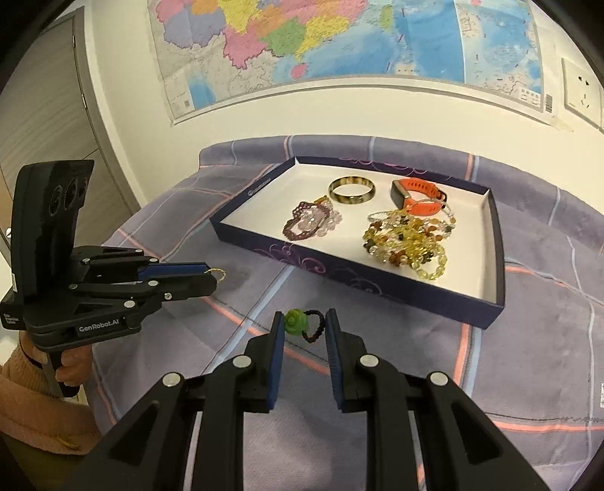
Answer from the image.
**Question:** which of pixel (314, 70) and pixel (299, 117) does the camera see from farther away
Tell me briefly.
**Answer:** Probably pixel (299, 117).

**Question:** Please report how much more distance separates the camera from pixel (154, 215) than from pixel (476, 281). Tell me briefly.
**Answer:** 205 millimetres more distance.

**Question:** Measured from the camera, is pixel (349, 420) farther than pixel (370, 74)? Answer yes or no.
**Answer:** No

**Question:** Tell me how far into the scene pixel (473, 225) sits, measured from the camera. Tell me briefly.
**Answer:** It's roughly 211 millimetres from the lens.

